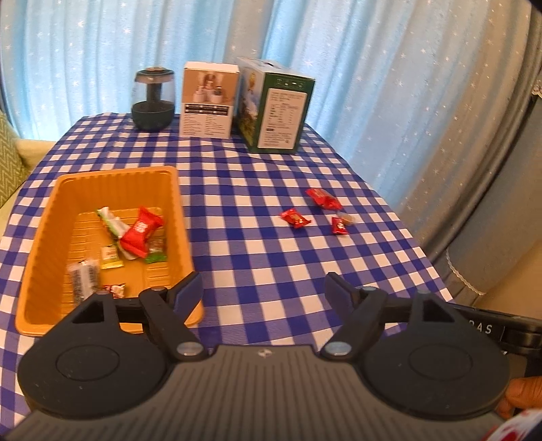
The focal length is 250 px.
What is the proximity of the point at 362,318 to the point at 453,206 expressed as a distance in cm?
133.8

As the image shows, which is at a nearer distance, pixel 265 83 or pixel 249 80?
pixel 265 83

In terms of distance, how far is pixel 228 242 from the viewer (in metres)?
0.385

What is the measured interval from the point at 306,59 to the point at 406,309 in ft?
2.770

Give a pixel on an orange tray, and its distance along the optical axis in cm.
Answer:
(176, 200), 33.6 cm

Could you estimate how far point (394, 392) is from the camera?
40 millimetres

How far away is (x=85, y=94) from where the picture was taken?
77.6cm

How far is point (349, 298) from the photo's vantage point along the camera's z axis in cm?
10.0

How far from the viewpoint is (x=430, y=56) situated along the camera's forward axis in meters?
0.657

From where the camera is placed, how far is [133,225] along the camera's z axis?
318 millimetres

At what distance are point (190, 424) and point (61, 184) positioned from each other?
42.0cm

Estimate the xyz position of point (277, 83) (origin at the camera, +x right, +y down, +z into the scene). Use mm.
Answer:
(29, -284, 499)

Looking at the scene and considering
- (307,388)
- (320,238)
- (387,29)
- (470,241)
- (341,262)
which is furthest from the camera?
(470,241)

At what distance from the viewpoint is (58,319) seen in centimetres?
21.6

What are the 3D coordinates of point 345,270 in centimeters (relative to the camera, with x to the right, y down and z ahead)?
(13.1, 8.9, 38.6)

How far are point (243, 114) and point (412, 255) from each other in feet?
1.720

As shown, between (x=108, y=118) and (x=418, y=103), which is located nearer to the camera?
(x=108, y=118)

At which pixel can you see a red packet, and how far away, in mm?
[141, 232], 312 mm

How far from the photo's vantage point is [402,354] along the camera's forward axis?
0.052 m

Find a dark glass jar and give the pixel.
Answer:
(154, 100)

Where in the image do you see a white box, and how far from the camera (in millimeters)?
(208, 100), 565 millimeters

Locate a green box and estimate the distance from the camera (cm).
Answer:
[274,109], 53.9 cm
